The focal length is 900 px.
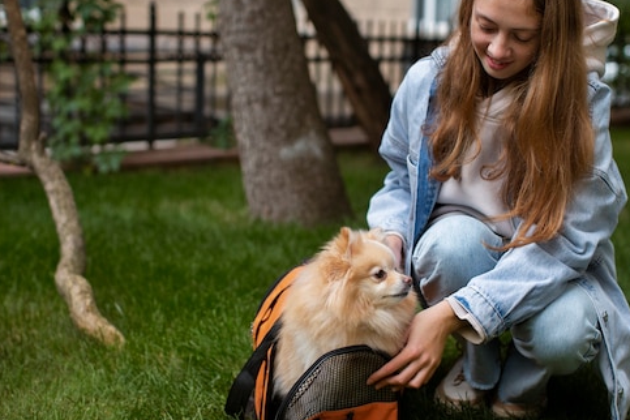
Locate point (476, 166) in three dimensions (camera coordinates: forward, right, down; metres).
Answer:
(2.56, 0.46, -0.12)

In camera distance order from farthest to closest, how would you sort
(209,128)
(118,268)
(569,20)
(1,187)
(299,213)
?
1. (209,128)
2. (1,187)
3. (299,213)
4. (118,268)
5. (569,20)

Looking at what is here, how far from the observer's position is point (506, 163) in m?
2.47

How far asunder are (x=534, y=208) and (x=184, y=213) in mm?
3052

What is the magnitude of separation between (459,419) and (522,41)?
1.08 meters

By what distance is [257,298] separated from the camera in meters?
3.51

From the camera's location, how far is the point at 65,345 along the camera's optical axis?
312 centimetres

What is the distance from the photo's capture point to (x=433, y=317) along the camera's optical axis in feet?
7.55

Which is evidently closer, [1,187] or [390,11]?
[1,187]

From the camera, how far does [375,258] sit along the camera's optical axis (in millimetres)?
2221

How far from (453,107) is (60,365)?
1.53 meters

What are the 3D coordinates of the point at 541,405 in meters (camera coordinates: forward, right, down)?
(2.69, 0.68, 0.58)

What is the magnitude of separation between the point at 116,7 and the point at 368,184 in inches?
84.9

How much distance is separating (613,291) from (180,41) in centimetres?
498

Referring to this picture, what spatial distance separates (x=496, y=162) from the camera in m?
2.51

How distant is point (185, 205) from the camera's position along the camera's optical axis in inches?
211

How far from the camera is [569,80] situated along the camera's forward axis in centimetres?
231

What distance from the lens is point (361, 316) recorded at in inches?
88.3

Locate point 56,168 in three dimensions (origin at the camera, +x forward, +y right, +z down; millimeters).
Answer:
(3725, -1075, -171)

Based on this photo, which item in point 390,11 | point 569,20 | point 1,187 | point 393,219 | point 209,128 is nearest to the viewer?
point 569,20

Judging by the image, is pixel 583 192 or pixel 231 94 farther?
pixel 231 94

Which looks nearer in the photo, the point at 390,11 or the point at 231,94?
the point at 231,94

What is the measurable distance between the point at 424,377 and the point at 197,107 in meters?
5.27
